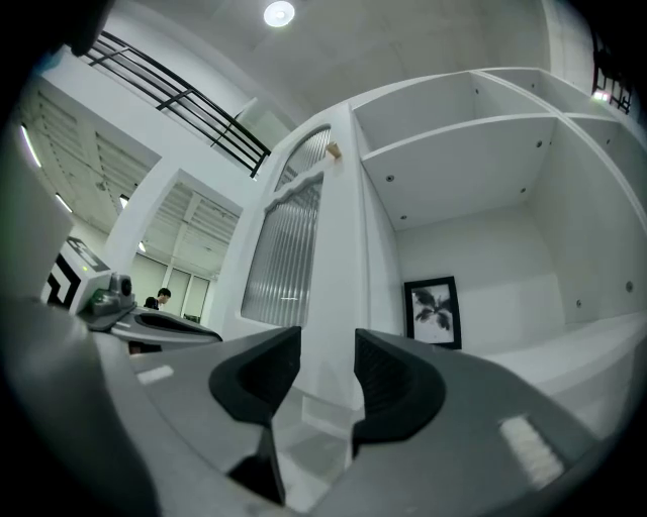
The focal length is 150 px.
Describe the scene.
A gripper with black fingertips points toward a white cabinet with a ribbed glass door and open shelves. A black-framed picture of a plant stands on a shelf. To the left are a black railing above, a bright room with windows and a person in the background.

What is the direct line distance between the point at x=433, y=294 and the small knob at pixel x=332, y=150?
33.8 cm

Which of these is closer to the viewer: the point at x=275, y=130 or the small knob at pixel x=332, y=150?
the small knob at pixel x=332, y=150

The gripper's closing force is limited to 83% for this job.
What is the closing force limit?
The closing force limit is 83%.

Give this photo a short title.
Gripper facing a white cabinet

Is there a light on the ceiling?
Yes, a round light is on the ceiling.

